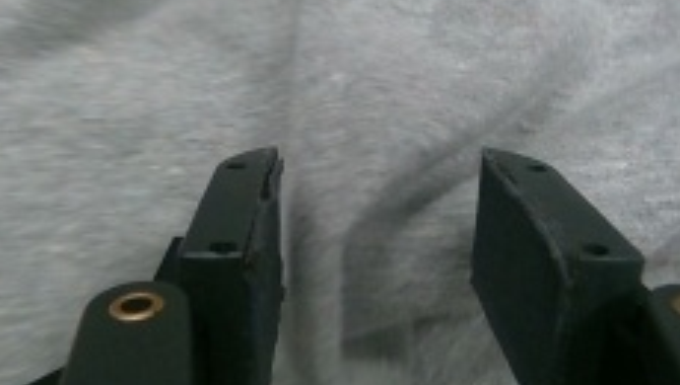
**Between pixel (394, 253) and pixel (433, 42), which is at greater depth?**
pixel (433, 42)

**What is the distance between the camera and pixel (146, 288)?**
7.0 cm

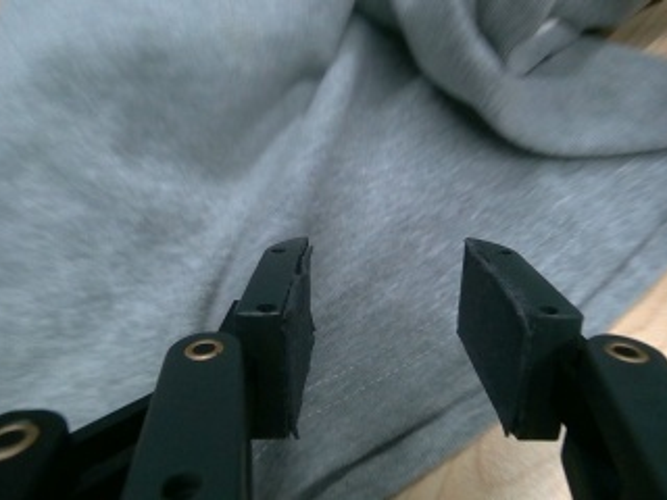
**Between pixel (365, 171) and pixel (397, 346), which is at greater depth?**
pixel (365, 171)

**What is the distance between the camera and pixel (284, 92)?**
16.3 cm

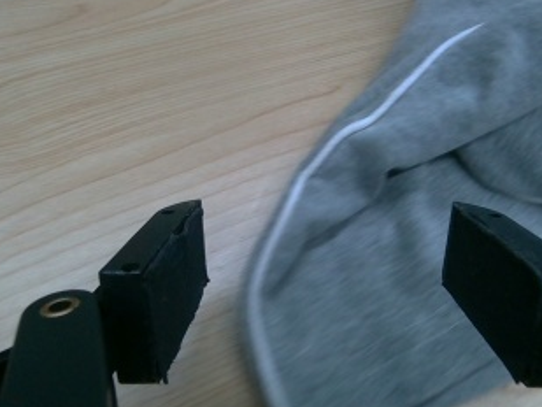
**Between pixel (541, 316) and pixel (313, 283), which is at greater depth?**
pixel (313, 283)

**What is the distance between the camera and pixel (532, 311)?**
6.4 cm

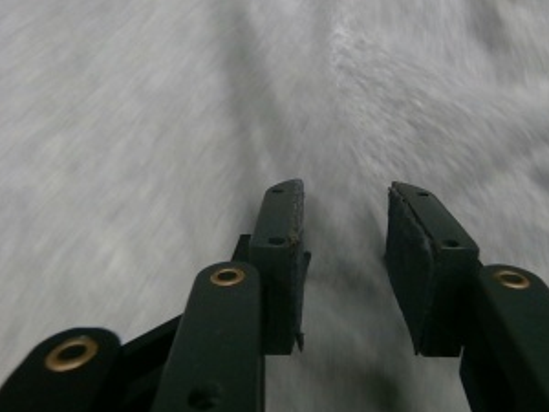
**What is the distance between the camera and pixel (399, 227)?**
9.5 cm

